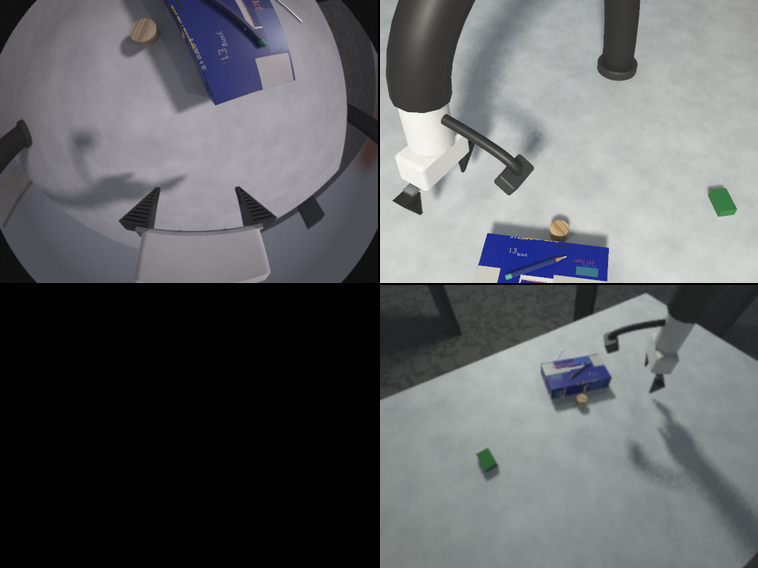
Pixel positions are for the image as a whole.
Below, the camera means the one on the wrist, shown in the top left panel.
- I need the depth offset of the point at (310,216) relative to the cylinder at pixel (144,32), please. [centimeters] No need to be exact.
= 84
- I need the depth offset of the point at (115,223) relative to the point at (127,116), please. [centimeters] No need to be exact.
= 20
- I need the depth offset of the point at (264,190) relative to the point at (124,21), please. [centimeters] No need to be exact.
= 16
- I need the depth offset of the point at (317,161) relative to the point at (289,57), please. [centimeters] No need to be exact.
= 13
- Distance of the box at pixel (234,46) from the lens (centimeters)? No need to be exact.
= 9
- Give the 3D distance separating the box at pixel (234,46) and the cylinder at pixel (144,32). [centimeters] No need to be exact.
= 9
